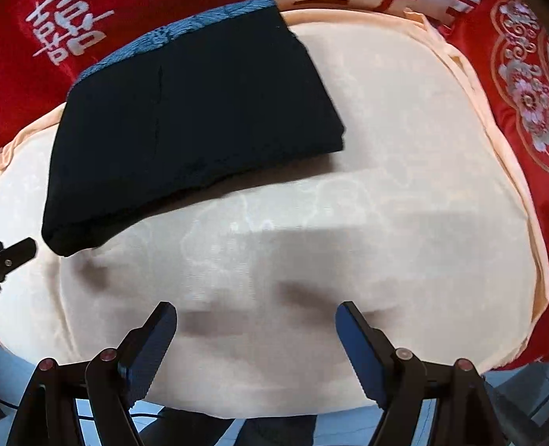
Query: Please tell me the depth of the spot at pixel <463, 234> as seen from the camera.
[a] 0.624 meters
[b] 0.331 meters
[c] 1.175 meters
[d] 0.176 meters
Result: d
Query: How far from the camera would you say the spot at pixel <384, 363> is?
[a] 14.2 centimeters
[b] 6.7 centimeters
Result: b
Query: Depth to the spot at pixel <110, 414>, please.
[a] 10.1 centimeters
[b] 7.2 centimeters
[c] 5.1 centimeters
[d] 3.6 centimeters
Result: d
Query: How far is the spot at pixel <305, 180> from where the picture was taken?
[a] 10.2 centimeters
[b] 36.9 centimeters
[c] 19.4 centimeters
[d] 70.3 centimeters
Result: c
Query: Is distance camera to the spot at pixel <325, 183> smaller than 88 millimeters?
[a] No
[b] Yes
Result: a
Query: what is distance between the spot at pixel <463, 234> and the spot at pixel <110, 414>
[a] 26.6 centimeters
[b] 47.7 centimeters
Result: a
